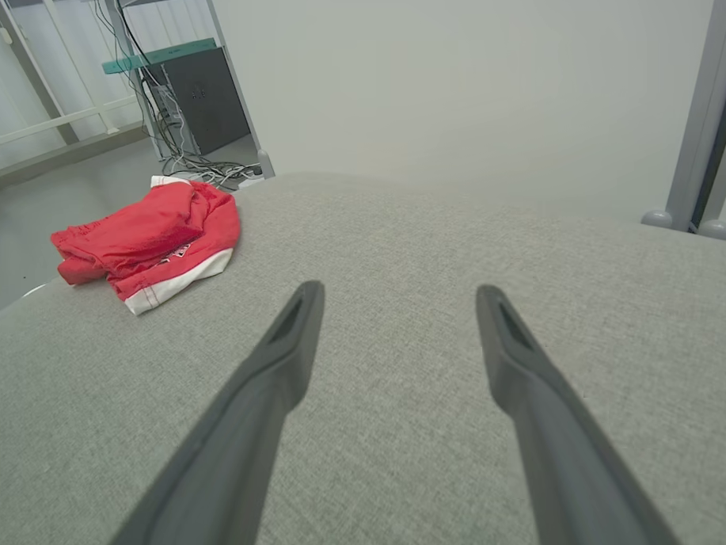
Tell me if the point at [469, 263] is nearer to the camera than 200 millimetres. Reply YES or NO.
NO.
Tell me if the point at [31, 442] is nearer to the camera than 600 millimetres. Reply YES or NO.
YES.
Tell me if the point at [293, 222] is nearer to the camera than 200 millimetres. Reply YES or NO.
NO.
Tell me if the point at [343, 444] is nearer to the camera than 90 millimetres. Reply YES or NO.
NO.
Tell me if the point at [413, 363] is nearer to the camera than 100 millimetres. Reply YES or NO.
NO.
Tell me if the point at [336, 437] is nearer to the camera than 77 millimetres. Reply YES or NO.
NO.
